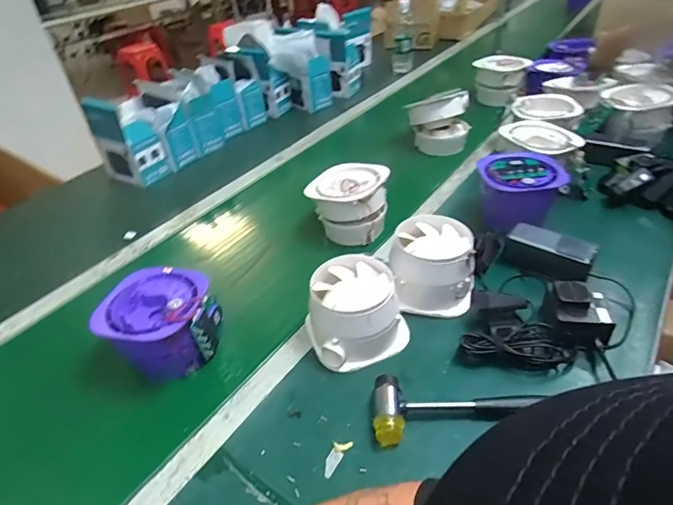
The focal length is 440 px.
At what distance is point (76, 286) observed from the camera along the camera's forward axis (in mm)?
786

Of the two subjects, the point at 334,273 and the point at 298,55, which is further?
the point at 298,55

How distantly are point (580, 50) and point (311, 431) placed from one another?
127.5 cm

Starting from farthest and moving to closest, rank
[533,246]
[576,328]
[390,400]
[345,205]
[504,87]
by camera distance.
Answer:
[504,87] > [345,205] > [533,246] > [576,328] > [390,400]

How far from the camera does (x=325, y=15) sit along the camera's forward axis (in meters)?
1.461

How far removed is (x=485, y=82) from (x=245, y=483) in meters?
1.169

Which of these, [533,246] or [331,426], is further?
[533,246]

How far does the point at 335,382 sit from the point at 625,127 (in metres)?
0.855

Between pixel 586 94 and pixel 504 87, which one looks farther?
pixel 504 87

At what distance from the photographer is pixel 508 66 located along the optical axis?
4.105 feet

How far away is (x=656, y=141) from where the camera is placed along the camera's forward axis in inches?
38.52

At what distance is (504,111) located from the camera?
100.6 centimetres

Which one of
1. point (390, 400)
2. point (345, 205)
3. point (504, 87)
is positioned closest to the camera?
point (390, 400)

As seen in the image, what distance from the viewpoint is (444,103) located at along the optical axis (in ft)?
3.378

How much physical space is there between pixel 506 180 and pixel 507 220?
0.097 metres

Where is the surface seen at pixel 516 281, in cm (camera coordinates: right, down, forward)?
(28.1, 4.5, 69.3)

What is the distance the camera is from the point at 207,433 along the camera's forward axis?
1.800 ft

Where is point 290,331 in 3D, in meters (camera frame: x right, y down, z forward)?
(-0.161, 0.273, 1.541)

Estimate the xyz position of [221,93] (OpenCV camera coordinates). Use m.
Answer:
(-0.303, -0.419, 1.169)

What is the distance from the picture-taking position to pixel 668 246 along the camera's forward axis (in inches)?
29.56

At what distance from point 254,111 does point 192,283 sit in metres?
0.769

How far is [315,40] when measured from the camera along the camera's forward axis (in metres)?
1.241

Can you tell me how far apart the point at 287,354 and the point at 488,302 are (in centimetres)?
29.4
